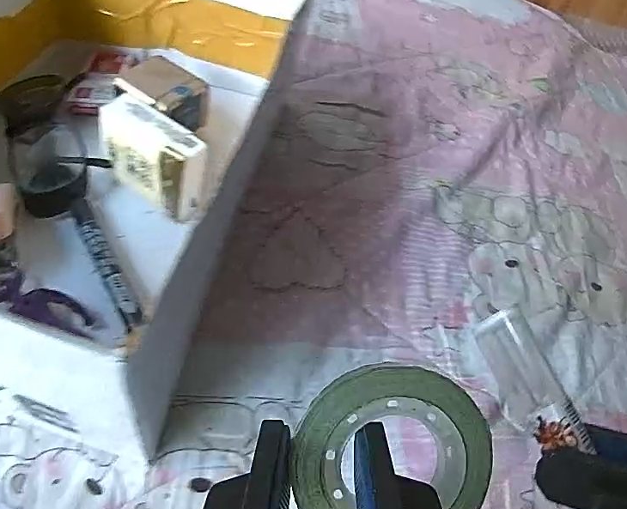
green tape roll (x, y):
(441, 415)
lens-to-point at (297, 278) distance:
32.8cm.
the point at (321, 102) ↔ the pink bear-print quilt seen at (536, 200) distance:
20.4cm.
